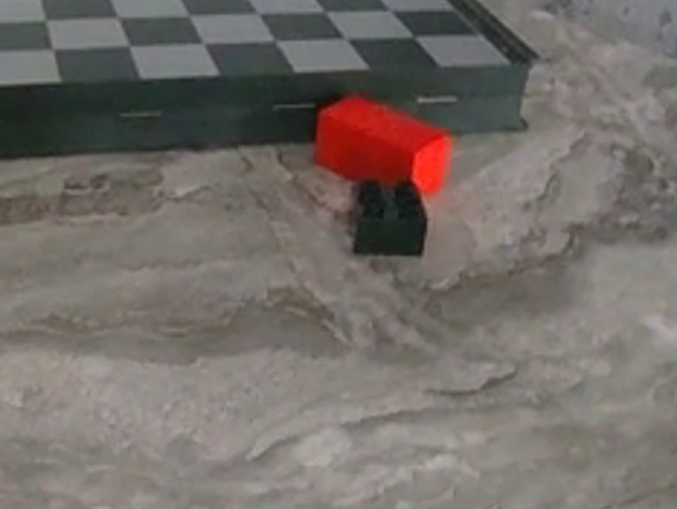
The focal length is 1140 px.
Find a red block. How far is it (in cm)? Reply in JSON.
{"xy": [361, 138], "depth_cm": 55.9}
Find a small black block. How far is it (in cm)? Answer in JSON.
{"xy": [387, 210], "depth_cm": 51.2}
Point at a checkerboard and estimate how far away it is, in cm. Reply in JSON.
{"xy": [181, 50], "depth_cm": 59.8}
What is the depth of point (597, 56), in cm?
73.1
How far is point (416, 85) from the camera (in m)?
0.60
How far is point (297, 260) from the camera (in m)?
0.51
